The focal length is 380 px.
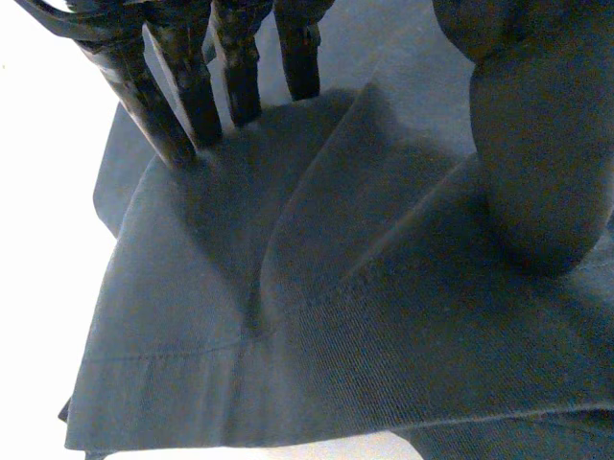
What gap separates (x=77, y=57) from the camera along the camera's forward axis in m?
0.617

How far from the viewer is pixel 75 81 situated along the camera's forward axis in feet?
2.066

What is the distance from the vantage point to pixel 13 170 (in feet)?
1.933

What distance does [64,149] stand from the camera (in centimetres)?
57.6

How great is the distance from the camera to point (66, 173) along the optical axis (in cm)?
53.6

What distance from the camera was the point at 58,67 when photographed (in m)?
0.609

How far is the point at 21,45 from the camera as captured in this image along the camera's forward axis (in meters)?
0.573

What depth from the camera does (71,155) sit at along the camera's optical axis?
560 millimetres

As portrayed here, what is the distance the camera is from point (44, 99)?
61.7 cm

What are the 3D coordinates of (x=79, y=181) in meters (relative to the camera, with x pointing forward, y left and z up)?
(0.522, 0.320, 0.072)
